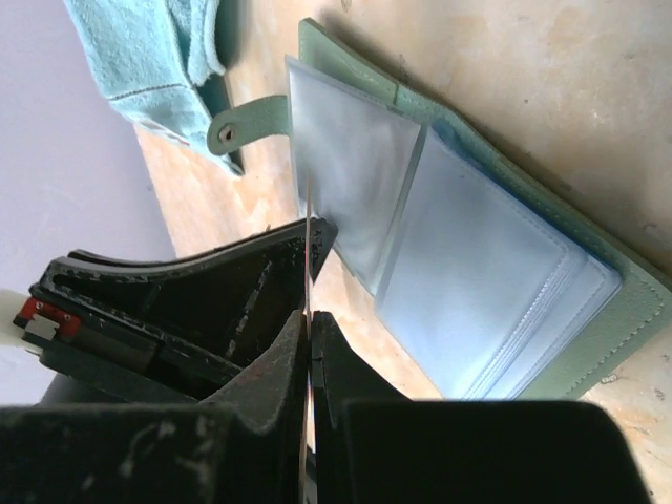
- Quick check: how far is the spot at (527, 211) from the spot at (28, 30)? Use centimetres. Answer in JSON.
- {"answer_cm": 60.8}
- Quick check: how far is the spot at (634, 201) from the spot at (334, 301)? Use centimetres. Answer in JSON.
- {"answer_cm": 17.8}
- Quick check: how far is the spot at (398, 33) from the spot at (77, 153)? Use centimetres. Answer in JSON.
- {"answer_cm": 54.1}
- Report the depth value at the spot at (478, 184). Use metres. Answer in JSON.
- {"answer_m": 0.134}
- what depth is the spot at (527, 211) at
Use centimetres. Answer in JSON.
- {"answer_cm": 12.5}
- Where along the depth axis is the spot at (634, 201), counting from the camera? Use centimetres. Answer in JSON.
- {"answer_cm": 11.0}
